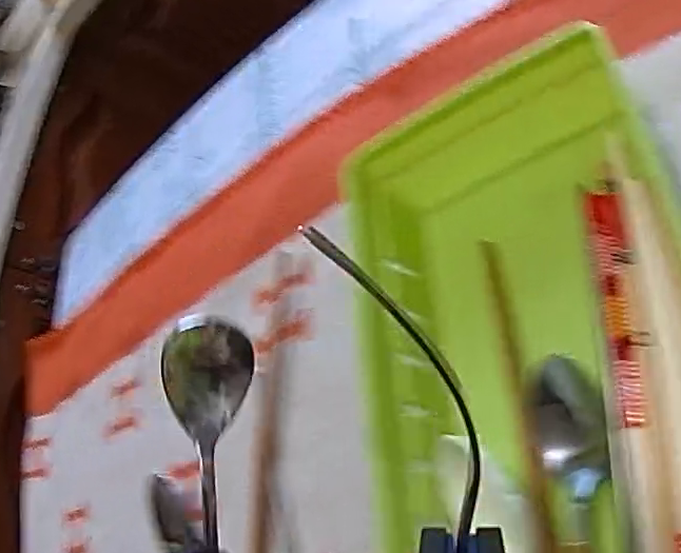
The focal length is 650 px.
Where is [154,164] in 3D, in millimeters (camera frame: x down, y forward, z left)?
(-100, 545, 164)

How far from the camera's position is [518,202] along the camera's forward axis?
244 millimetres

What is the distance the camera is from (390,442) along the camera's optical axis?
0.199 m

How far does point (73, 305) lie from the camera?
57.7 centimetres

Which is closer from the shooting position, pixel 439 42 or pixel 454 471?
pixel 454 471

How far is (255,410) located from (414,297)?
0.376ft

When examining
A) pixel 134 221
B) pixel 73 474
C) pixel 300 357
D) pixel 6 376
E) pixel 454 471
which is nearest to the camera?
pixel 454 471

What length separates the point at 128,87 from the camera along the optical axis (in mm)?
921

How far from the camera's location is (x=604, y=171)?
218 mm

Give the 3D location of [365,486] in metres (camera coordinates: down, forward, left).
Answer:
(0.083, 0.248, -0.009)

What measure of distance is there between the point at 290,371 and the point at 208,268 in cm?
11.8

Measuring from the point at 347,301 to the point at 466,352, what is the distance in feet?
0.246

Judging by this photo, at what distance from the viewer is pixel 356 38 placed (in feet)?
1.271

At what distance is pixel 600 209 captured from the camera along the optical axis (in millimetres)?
213

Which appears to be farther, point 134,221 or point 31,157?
point 31,157

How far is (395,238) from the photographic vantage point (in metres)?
0.254

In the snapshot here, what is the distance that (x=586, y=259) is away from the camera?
21.2 cm

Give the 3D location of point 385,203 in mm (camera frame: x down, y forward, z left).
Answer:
(-29, 260, -18)

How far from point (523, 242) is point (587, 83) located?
6.5 centimetres

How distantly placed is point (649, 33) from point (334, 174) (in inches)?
6.73

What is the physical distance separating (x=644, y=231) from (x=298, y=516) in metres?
0.185

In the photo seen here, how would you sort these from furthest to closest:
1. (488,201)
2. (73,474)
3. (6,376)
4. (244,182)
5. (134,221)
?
(6,376) > (134,221) > (73,474) > (244,182) > (488,201)

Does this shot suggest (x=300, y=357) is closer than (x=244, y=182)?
Yes
